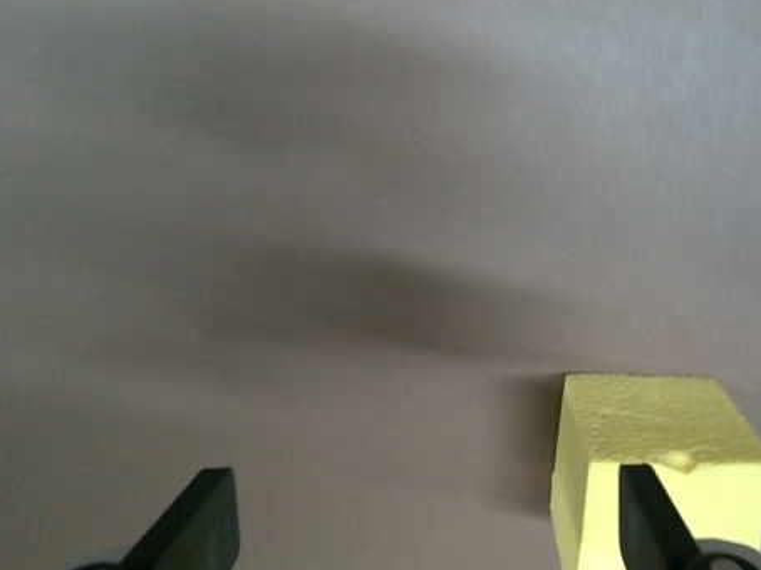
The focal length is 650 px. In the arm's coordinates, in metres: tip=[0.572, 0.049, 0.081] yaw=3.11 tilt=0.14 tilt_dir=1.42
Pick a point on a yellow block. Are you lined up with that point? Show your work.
Yellow block: pixel (678, 426)
Spot straight below the gripper: (444, 340)
Gap right in the image ≈ 0.080 m
Gap up in the image ≈ -0.017 m
Image right, in the arm's axes = (cos(yaw), sin(yaw)) = (cos(3.11), sin(3.11)) = (-1.000, 0.032)
Image up, in the arm's axes = (-sin(yaw), cos(yaw)) = (-0.032, -1.000)
Move = gap right · image right + gap up · image up = 0.080 · (-1.000, 0.032) + (-0.017) · (-0.032, -1.000) = (-0.079, 0.020) m
Goal = tip + move = (0.572, 0.049) + (-0.079, 0.020) = (0.493, 0.069) m
Distance to move = √((-0.079)² + 0.020²) = 0.081 m
Lined up (within 0.02 m)? 0.081 ≥ 0.02, so no
